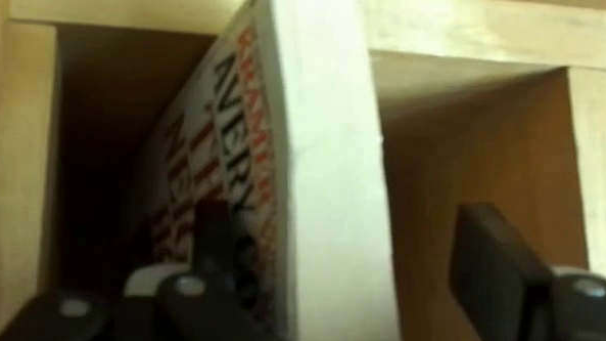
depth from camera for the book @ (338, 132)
Around 140 mm
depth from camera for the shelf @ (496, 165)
Around 230 mm
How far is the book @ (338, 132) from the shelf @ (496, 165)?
Around 103 mm
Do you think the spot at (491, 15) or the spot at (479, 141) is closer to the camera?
The spot at (491, 15)
